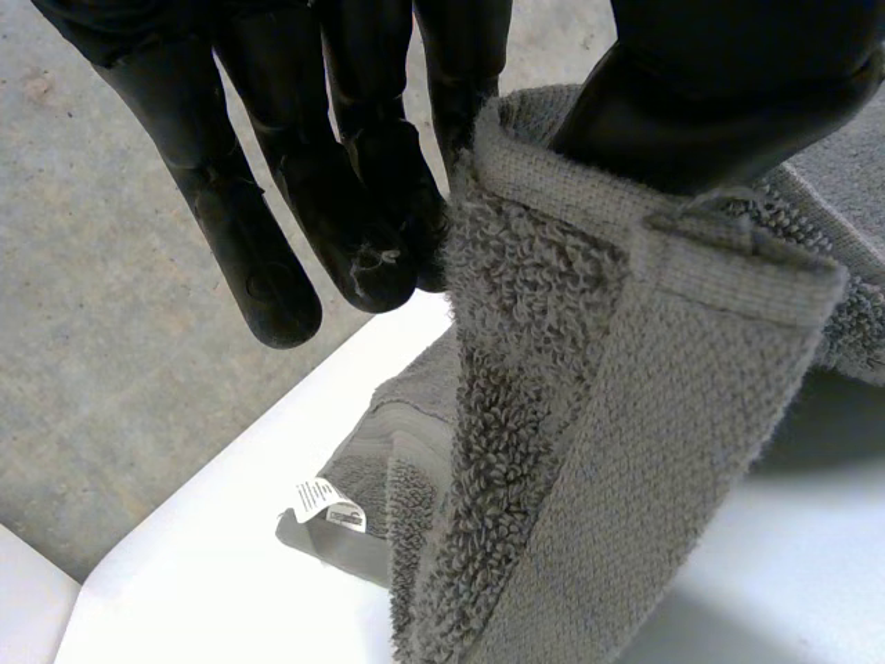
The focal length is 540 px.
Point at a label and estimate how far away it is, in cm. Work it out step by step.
Location: (322, 505)
Edge pixels: (295, 498), (362, 507)
Size in the image = √((362 - 295)² + (507 - 498)²) = 68 px
Real size ≈ 3.6 cm
Depth = focal length × real size / size in the image = 540 × 3.6 / 68 = 28.6 cm
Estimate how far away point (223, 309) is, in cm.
63.6
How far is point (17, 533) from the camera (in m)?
0.557
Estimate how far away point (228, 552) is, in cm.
45.0
